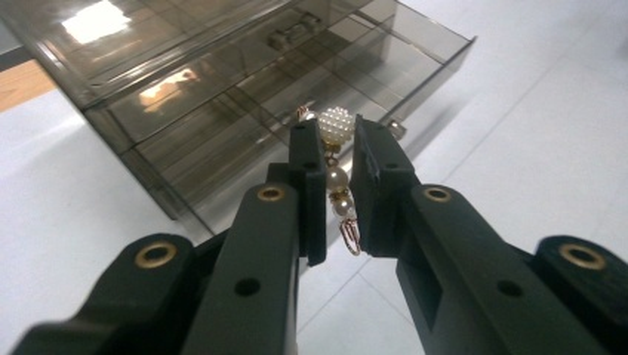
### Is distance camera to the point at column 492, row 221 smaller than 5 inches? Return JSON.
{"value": false}

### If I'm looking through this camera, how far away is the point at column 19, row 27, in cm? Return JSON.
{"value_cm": 15.9}

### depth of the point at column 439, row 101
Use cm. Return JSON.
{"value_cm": 27.7}

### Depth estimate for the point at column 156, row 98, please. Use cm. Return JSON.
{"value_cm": 15.1}

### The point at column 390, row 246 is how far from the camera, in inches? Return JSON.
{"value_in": 3.6}

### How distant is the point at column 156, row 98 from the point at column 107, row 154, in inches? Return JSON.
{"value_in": 5.0}

